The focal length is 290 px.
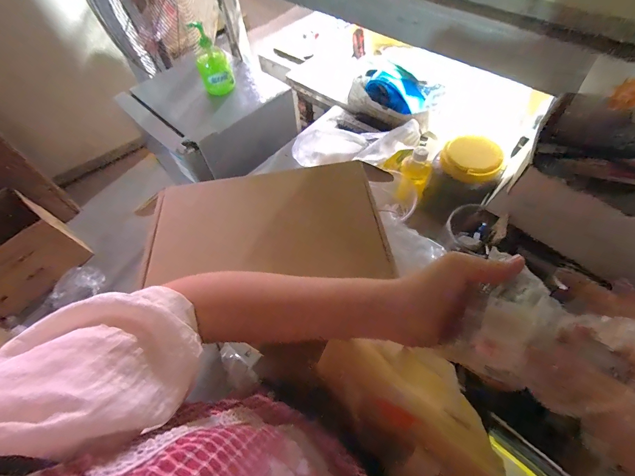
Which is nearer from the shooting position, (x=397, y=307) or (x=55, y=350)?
(x=55, y=350)

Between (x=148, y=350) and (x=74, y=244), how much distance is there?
1651mm

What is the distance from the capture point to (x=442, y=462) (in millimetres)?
260

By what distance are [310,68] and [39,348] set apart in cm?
106.4

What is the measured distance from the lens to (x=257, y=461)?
0.688 feet

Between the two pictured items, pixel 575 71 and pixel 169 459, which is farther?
pixel 575 71

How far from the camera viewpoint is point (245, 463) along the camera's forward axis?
20.2cm

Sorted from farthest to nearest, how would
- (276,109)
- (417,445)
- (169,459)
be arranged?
(276,109), (417,445), (169,459)

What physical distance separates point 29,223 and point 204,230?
1221 millimetres

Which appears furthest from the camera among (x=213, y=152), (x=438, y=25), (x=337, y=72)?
(x=337, y=72)

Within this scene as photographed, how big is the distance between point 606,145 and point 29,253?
1.94 m

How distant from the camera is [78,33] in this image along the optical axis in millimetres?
1285

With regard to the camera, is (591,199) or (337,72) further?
(337,72)

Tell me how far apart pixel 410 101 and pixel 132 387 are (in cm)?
78.7

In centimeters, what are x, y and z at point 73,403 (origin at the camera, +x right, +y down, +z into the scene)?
(-13.9, 9.5, 16.7)

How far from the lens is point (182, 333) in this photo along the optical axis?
24.0 centimetres

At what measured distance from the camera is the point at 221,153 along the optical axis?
0.76 meters

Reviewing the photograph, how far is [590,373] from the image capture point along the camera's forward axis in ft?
0.66

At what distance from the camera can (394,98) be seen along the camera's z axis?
0.74 metres

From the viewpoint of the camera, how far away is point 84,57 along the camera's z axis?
4.648ft

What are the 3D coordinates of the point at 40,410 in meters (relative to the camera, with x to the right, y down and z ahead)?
(-0.150, 0.093, 0.158)

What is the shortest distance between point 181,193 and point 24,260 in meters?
1.37

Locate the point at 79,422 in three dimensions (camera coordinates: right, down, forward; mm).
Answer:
(-133, 103, 163)
